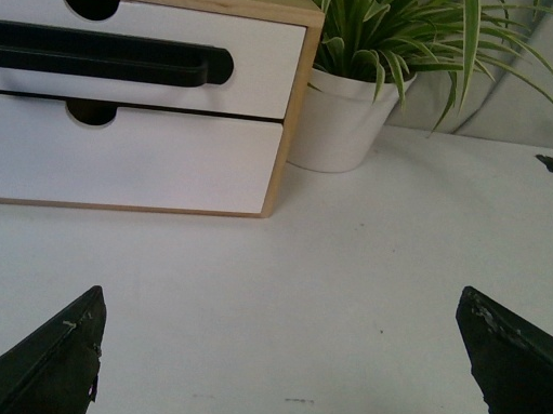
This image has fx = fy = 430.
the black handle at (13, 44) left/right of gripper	left
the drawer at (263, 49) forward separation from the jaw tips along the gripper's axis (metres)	0.272
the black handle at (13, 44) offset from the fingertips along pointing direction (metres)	0.233
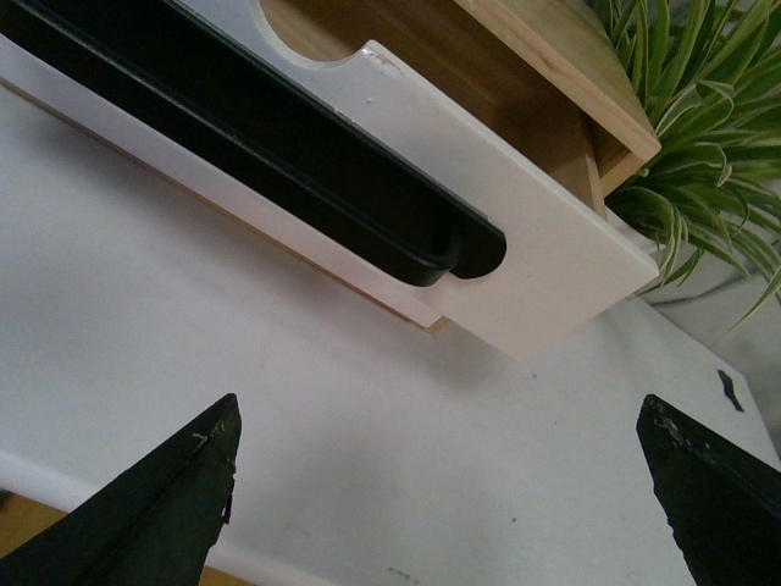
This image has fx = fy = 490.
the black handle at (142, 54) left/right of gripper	left
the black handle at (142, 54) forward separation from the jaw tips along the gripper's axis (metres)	0.094
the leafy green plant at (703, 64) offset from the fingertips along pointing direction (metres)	0.363
